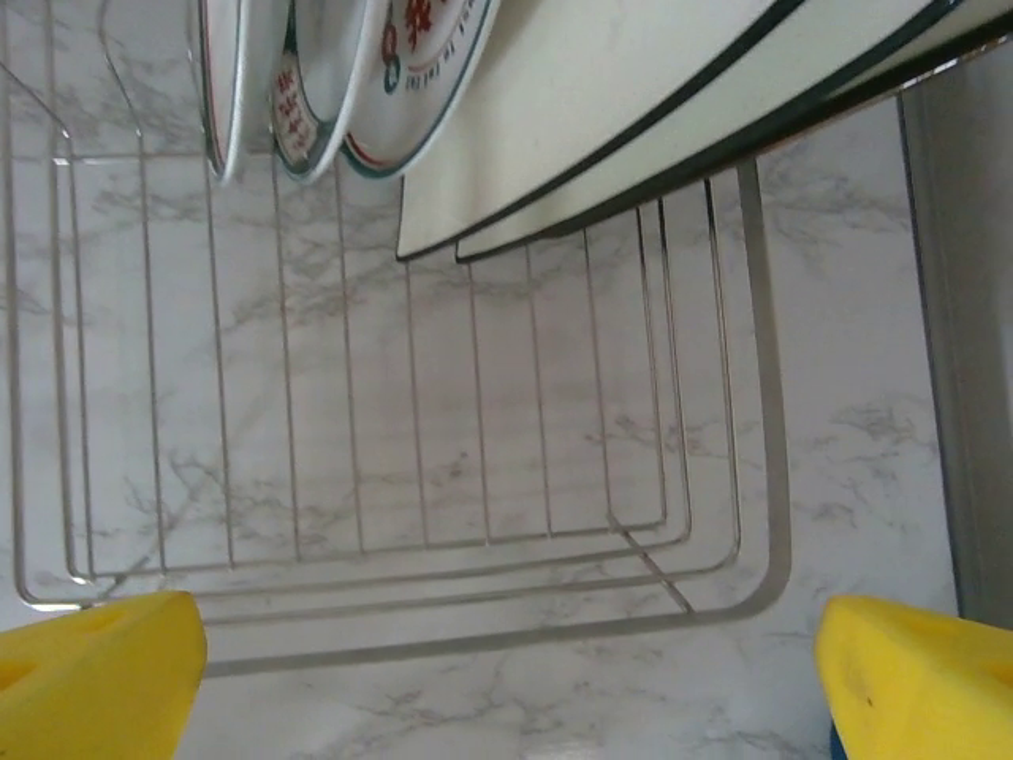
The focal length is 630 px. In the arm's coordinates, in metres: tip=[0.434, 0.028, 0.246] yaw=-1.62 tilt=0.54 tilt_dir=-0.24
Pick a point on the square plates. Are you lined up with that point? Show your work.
Square plates: at (633, 111)
Where the gripper would land: (461, 497)
Offset right in the picture ≈ 0.041 m
Offset up in the picture ≈ 0.119 m
Picture right, in the arm's axes = (cos(yaw), sin(yaw)) = (cos(-1.62), sin(-1.62)) = (-0.049, -0.999)
Picture up, in the arm's axes = (-sin(yaw), cos(yaw)) = (0.999, -0.049)
Move = offset right × picture right + offset up × picture up = 0.041 × (-0.049, -0.999) + 0.119 × (0.999, -0.049) = (0.117, -0.047) m
Goal = tip + move = (0.434, 0.028) + (0.117, -0.047) = (0.551, -0.019) m
Distance to move = √(0.117² + (-0.047)²) = 0.126 m
Lined up (within 0.02 m)? 0.126 ≥ 0.02, so no
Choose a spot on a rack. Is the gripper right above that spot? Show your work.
Rack: at (760, 477)
Where the gripper would land: (461, 497)
Offset right in the picture ≈ 0.163 m
Offset up in the picture ≈ 0.010 m
Picture right, in the arm's axes = (cos(yaw), sin(yaw)) = (cos(-1.62), sin(-1.62)) = (-0.049, -0.999)
Picture up, in the arm's axes = (-sin(yaw), cos(yaw)) = (0.999, -0.049)
Move = offset right × picture right + offset up × picture up = 0.163 × (-0.049, -0.999) + 0.010 × (0.999, -0.049) = (0.002, -0.163) m
Goal = tip + move = (0.434, 0.028) + (0.002, -0.163) = (0.436, -0.135) m
Distance to move = √(0.002² + (-0.163)²) = 0.163 m
Lined up (within 0.02 m)? 0.163 ≥ 0.02, so no
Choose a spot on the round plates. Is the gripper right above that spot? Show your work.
Round plates: at (398, 65)
Where the gripper would land: (461, 497)
Offset right in the picture ≈ -0.031 m
Offset up in the picture ≈ 0.191 m
Picture right, in the arm's axes = (cos(yaw), sin(yaw)) = (cos(-1.62), sin(-1.62)) = (-0.049, -0.999)
Picture up, in the arm's axes = (-sin(yaw), cos(yaw)) = (0.999, -0.049)
Move = offset right × picture right + offset up × picture up = -0.031 × (-0.049, -0.999) + 0.191 × (0.999, -0.049) = (0.192, 0.022) m
Goal = tip + move = (0.434, 0.028) + (0.192, 0.022) = (0.626, 0.050) m
Distance to move = √(0.192² + 0.022²) = 0.193 m
Lined up (within 0.02 m)? 0.193 ≥ 0.02, so no
